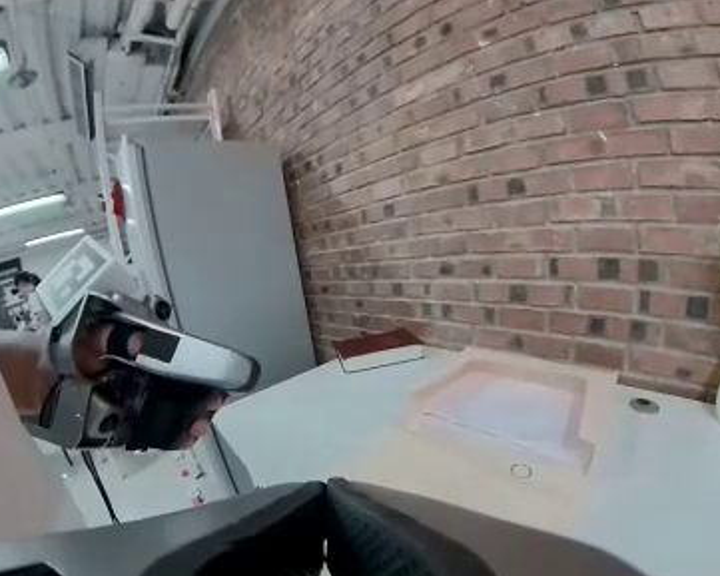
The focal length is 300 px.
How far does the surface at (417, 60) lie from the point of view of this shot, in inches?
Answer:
Approximately 30.8 in
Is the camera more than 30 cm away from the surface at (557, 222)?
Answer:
Yes
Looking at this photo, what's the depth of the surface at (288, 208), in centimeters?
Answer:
Approximately 127.6 cm
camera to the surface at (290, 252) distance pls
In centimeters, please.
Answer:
Approximately 128.3 cm
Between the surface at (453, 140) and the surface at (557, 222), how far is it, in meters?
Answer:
Approximately 0.336 m
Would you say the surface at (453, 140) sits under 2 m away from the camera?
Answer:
Yes
